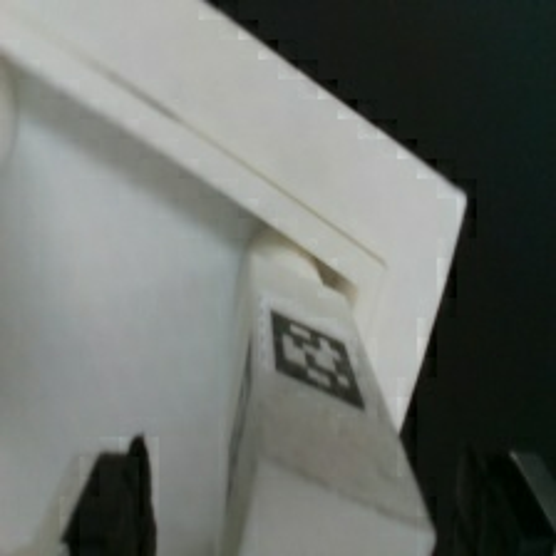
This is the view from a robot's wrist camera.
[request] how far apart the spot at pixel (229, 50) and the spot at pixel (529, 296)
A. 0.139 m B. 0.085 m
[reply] A
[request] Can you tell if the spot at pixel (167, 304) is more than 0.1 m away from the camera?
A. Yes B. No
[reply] A
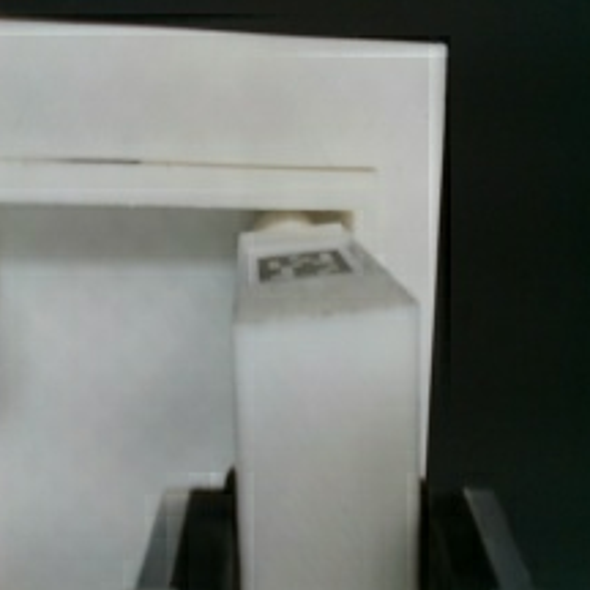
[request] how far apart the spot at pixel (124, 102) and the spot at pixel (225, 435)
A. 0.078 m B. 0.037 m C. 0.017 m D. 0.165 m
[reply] A
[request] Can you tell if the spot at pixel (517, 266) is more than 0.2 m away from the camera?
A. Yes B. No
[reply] B
